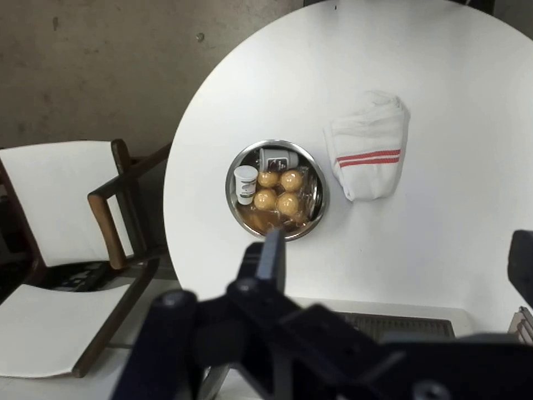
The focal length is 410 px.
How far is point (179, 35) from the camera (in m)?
1.690
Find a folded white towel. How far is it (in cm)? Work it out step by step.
Position in the image: (370, 133)
Edge pixels: (366, 91), (366, 200)
Size in the image = 200 - 91 = 109 px
Physical size: about 22.0 cm
Depth = focal length * physical size / size in the image = 410 * 22.0 / 109 = 82.8 cm
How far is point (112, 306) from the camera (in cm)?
135.0
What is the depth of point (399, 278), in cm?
92.3
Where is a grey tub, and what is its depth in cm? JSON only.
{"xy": [278, 159], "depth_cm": 80.8}
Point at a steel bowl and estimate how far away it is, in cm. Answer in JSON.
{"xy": [229, 192], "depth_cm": 84.3}
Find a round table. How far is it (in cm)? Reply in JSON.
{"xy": [490, 166], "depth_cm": 82.9}
